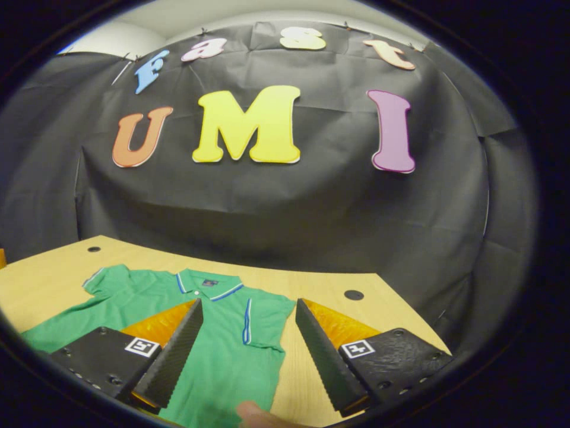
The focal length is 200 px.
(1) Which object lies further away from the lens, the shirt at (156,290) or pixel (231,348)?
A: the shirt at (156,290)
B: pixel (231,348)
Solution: A
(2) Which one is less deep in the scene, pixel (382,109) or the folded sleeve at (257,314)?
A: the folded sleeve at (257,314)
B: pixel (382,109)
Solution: A
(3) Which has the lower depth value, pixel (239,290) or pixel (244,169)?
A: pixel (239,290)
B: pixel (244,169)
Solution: A
